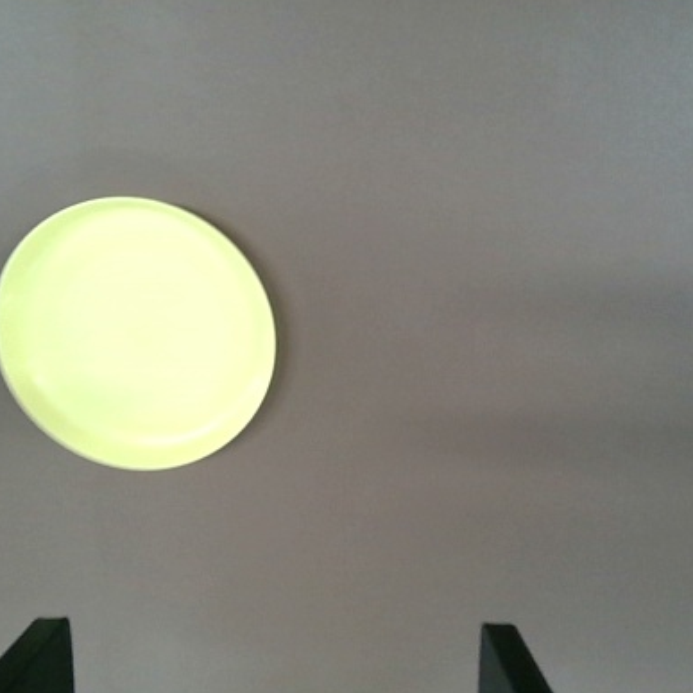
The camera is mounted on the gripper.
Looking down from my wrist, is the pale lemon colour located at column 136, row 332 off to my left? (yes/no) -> yes
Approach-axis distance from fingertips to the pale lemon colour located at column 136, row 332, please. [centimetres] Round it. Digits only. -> 32
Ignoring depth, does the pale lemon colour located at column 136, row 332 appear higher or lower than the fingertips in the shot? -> higher
